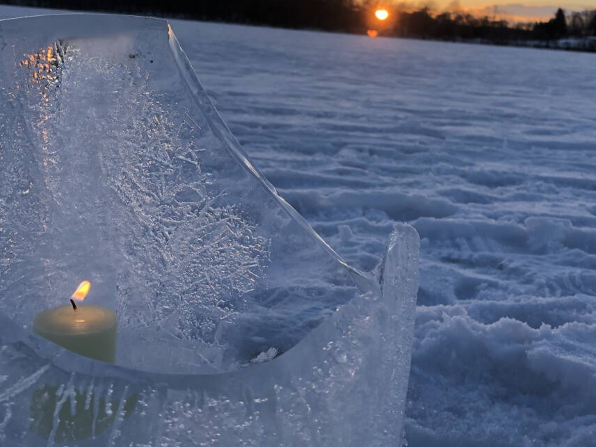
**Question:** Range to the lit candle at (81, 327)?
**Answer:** roughly 59.3 cm

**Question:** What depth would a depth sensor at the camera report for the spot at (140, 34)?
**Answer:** roughly 74.5 cm

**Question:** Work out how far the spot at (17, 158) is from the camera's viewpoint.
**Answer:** roughly 71.4 cm

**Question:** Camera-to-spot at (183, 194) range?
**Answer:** roughly 75.4 cm

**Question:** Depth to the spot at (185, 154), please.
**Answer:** roughly 76.4 cm

